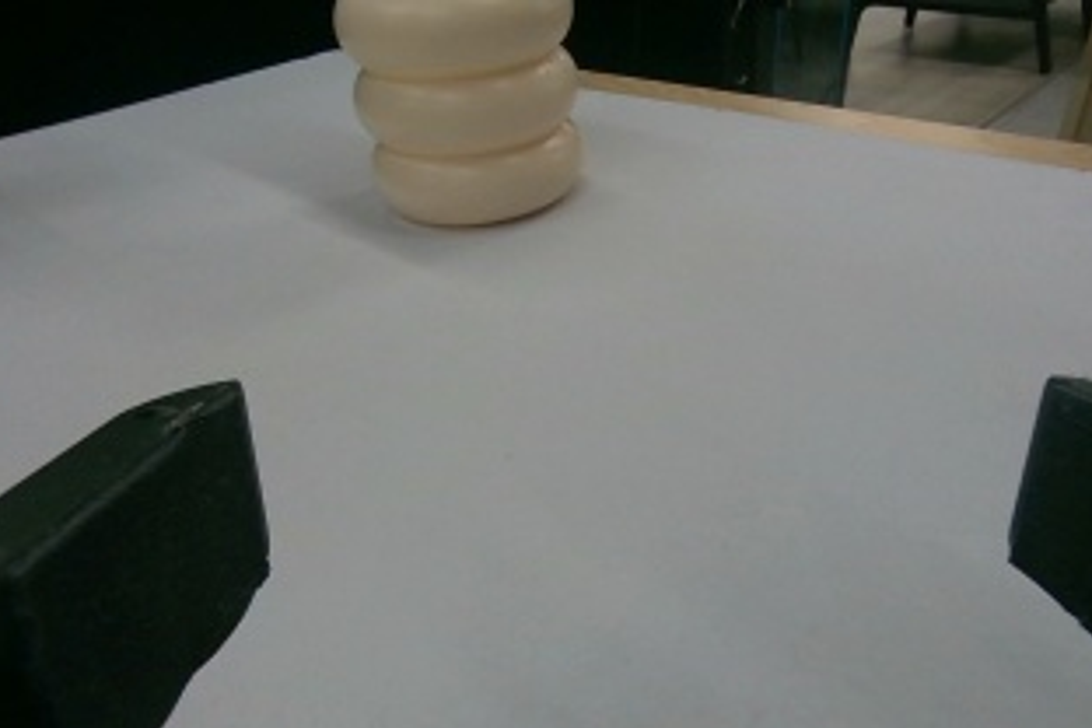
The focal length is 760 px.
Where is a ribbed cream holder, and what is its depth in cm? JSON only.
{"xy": [463, 92], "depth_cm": 31.3}
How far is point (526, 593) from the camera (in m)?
0.18
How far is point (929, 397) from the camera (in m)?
0.23
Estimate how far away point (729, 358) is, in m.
0.25
